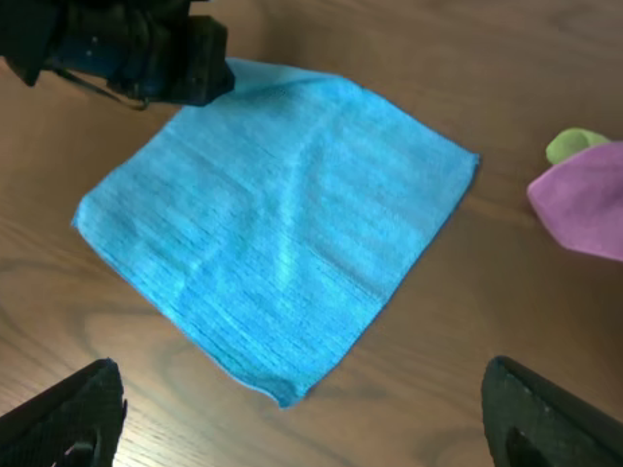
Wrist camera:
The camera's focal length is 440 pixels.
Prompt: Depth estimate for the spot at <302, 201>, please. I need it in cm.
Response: 42.2

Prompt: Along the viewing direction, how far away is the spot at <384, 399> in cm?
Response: 36.1

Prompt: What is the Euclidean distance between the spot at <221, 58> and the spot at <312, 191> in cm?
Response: 14.7

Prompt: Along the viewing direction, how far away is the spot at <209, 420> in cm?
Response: 36.3

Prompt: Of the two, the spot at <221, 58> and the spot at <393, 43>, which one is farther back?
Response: spot at <393, 43>

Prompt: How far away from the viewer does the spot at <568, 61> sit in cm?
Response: 46.3

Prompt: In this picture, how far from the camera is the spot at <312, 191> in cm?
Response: 42.5

